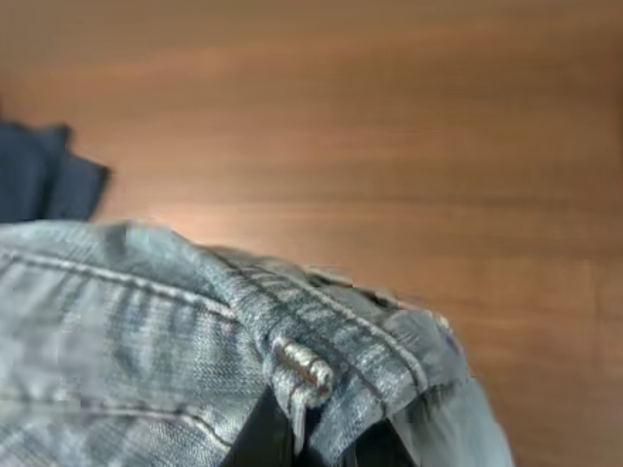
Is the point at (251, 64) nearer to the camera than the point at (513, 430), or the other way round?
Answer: The point at (513, 430).
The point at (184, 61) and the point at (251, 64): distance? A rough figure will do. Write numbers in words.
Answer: One hundred nine millimetres.
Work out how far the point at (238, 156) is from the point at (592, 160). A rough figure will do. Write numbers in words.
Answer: Three hundred eighty-nine millimetres.
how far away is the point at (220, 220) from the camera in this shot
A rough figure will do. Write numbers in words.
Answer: Five hundred fifty-five millimetres.
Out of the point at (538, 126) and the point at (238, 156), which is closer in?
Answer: The point at (538, 126).
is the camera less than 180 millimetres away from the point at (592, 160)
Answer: Nope.
